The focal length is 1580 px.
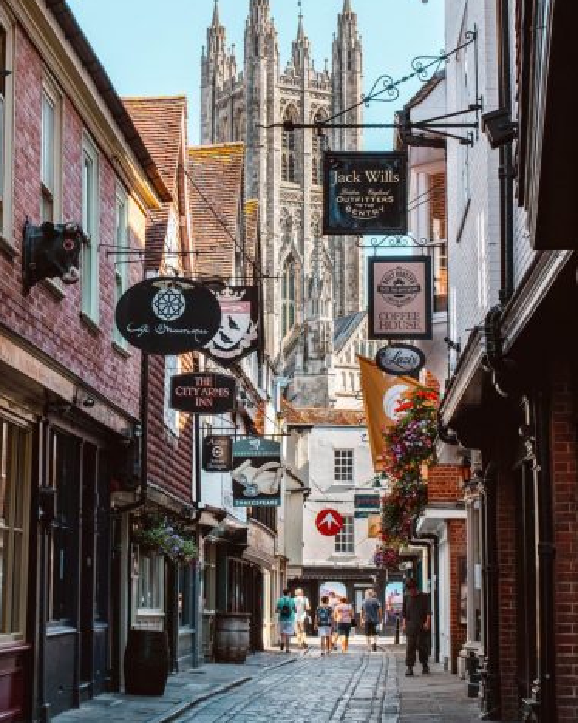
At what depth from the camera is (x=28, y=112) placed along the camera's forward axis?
13.7 metres

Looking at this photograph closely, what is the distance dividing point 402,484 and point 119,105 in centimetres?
1353

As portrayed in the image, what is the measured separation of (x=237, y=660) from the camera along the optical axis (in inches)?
1172

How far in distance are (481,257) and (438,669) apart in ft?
51.2

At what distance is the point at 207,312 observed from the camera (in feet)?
51.0

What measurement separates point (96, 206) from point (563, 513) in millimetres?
7975

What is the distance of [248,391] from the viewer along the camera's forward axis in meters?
39.6

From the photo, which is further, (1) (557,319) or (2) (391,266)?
(2) (391,266)

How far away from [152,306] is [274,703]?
5.96 m

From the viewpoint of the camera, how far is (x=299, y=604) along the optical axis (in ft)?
155

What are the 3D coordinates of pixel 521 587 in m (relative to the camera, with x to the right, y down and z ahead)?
(2.23, 2.17, 15.19)

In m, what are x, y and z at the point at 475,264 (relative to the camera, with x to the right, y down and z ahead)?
(1.98, -1.03, 16.78)

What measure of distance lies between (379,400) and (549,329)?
1688cm

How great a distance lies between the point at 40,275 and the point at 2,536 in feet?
7.42

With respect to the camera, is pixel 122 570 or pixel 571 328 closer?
pixel 571 328

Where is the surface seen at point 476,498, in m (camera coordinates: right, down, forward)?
(2.37, 1.73, 19.99)

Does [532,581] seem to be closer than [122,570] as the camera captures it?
Yes

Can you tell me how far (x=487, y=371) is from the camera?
1293 cm

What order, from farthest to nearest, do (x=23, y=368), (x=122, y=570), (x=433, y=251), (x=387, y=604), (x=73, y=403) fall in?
(x=387, y=604)
(x=433, y=251)
(x=122, y=570)
(x=73, y=403)
(x=23, y=368)

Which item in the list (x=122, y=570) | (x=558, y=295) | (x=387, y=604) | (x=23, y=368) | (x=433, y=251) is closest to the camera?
(x=558, y=295)

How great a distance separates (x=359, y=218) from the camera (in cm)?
1615

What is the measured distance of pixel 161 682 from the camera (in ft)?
61.5

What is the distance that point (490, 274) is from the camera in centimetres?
1420
